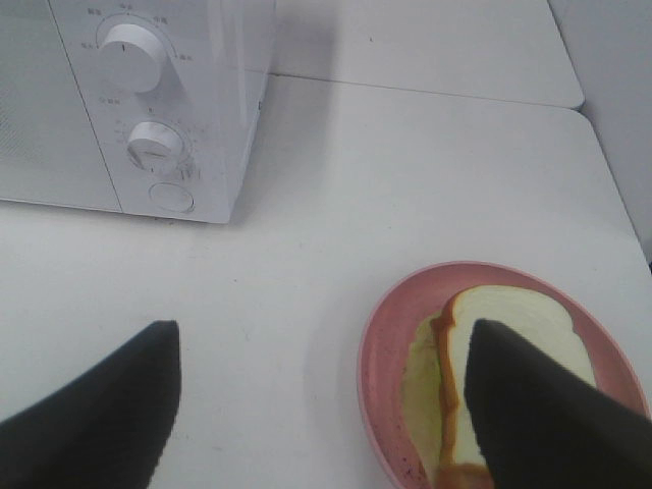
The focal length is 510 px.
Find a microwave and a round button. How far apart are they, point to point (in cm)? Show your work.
Microwave: pixel (132, 97), depth ≈ 34.0 cm
Round button: pixel (132, 53), depth ≈ 29.6 cm
Offset in the image plane ≈ 2.2 cm
Depth offset = 34.0 − 29.6 = 4.4 cm
Distance = √(offset in the image plane² + depth offset²) = √(2.2² + 4.4²) = 4.9 cm
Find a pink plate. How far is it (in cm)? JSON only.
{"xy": [420, 294], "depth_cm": 41.5}
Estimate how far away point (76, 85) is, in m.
0.34
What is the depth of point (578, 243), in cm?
49.0
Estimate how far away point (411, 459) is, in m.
0.35
